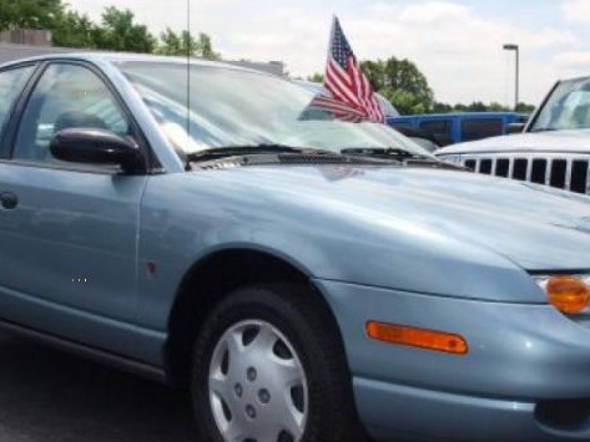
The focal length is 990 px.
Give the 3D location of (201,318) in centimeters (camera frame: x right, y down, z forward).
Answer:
(-34, 36, 365)

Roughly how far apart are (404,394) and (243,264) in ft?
2.75

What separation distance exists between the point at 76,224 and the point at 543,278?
1.94 m

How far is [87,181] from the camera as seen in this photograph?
4020 millimetres

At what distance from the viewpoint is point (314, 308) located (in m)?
3.17

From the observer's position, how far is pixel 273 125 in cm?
421

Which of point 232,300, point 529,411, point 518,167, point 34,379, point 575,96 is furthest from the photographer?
point 575,96

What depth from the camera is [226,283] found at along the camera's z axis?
356 cm

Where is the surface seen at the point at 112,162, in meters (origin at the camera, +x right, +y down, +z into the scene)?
(-0.69, -0.22, 3.77)

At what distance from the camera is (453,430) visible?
285 centimetres

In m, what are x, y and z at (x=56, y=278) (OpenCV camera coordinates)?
(-0.97, 0.23, 4.08)

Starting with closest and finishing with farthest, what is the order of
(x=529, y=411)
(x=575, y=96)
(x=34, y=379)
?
(x=529, y=411) → (x=34, y=379) → (x=575, y=96)

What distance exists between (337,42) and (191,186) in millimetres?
1366

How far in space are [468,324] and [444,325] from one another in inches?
2.7

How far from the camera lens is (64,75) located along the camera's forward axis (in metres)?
4.52

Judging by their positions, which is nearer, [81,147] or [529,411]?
[529,411]

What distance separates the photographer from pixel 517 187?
12.8ft

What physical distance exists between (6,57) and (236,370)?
38906 millimetres

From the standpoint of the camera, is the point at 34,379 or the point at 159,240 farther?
the point at 34,379

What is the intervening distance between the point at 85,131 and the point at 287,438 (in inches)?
54.5

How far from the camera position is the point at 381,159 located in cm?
423

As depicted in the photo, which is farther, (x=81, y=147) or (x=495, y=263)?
(x=81, y=147)

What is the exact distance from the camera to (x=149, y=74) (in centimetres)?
425
